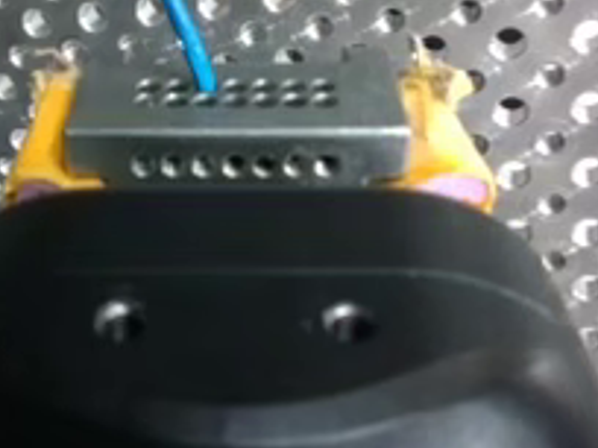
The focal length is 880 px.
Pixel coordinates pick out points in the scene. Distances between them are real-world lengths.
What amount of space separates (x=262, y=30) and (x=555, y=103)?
0.085m

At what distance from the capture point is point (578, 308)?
285 mm

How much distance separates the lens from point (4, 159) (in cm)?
30.4

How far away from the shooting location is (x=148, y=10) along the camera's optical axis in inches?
10.32

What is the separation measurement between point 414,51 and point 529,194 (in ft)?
0.182

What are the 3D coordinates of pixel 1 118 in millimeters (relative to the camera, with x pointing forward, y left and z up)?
(295, 103, 37)

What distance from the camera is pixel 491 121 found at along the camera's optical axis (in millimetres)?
257

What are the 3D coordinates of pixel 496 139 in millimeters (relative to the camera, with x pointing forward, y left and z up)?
(260, -56, 24)

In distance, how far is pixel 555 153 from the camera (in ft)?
0.848

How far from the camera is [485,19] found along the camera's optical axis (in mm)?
241

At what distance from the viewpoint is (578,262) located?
0.906 feet

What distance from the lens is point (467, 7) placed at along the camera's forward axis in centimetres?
24.4

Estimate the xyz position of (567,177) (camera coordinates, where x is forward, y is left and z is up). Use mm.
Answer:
(262, -76, 13)

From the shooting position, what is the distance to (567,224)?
0.886 feet
